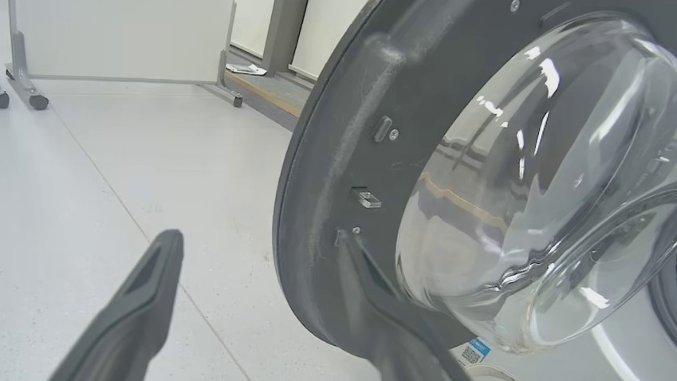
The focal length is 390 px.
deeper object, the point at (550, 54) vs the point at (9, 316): The point at (9, 316).
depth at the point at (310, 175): 10 inches.
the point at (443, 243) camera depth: 13 inches.
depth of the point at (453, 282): 13 inches.
